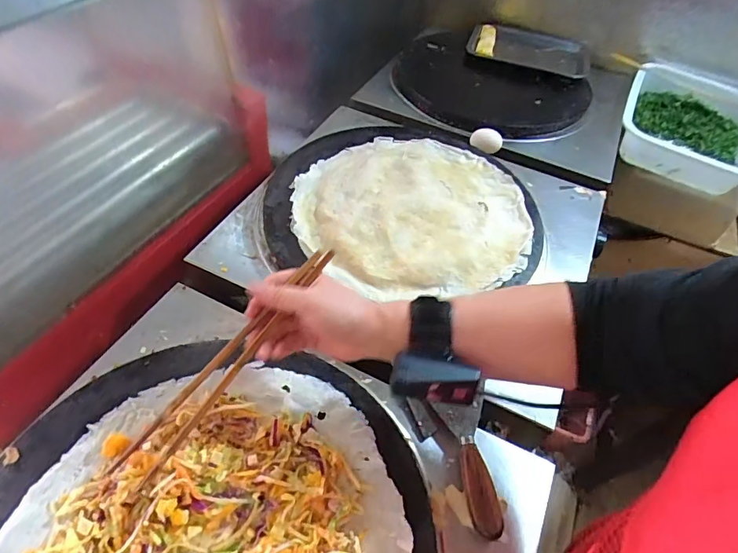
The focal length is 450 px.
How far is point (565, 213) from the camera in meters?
0.710

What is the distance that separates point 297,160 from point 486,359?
441 mm

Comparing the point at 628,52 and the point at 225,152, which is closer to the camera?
the point at 225,152

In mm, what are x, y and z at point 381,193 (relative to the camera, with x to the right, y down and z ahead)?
(18, -117, 641)

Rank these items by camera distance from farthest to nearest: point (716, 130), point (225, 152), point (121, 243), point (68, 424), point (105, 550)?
point (716, 130)
point (225, 152)
point (121, 243)
point (68, 424)
point (105, 550)

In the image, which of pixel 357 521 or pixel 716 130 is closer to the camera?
pixel 357 521

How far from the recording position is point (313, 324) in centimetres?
40.1

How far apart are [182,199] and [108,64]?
1.073 ft

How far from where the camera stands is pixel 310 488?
402mm

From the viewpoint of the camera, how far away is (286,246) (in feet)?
1.917

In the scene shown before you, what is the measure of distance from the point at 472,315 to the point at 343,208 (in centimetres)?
28.1

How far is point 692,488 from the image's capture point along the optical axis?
0.241 m

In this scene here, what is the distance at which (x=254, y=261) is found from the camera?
0.592m

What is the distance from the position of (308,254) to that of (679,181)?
28.51 inches

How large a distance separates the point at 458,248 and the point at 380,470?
288mm

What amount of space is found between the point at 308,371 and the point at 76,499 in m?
0.227

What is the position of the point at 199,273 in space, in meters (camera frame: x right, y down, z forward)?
(-0.218, -0.004, 0.583)

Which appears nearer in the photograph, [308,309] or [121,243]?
[308,309]

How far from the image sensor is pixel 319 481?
40.5cm

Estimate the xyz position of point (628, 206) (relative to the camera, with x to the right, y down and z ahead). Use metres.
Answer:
(0.514, -0.139, 0.900)

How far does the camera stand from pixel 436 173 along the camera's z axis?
67.1 cm

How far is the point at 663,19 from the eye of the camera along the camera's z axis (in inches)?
35.62

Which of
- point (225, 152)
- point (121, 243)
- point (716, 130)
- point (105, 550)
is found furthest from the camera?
point (716, 130)
